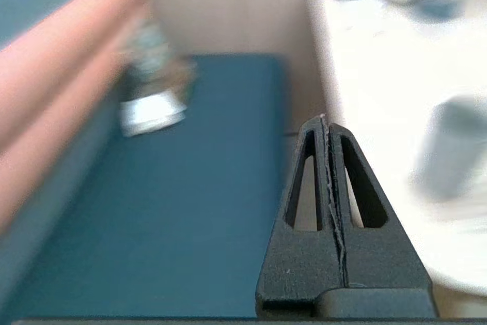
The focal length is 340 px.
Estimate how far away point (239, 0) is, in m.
1.325
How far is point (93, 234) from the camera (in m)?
0.663
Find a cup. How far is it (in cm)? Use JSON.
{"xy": [469, 122], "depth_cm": 42.3}
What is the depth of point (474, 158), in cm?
38.5
